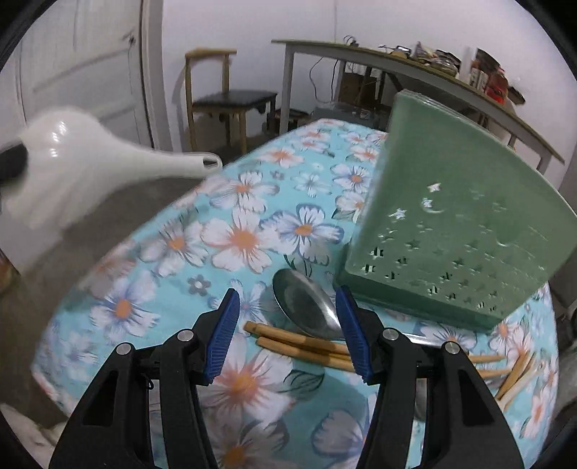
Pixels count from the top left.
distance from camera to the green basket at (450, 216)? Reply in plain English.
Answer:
Maybe 97 mm.
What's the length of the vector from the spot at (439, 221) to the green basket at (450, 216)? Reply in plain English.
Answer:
About 8 mm.
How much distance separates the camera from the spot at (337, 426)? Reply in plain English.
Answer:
I'd estimate 93 mm.
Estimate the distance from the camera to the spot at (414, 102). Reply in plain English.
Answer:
Looks like 69 mm.
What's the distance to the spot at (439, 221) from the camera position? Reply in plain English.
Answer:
About 102 mm.
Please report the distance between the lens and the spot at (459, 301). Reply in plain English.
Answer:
Approximately 132 mm.
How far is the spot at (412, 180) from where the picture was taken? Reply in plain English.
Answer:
Maybe 94 mm.
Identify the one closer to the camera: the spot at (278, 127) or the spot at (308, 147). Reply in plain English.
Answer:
The spot at (308, 147) is closer.
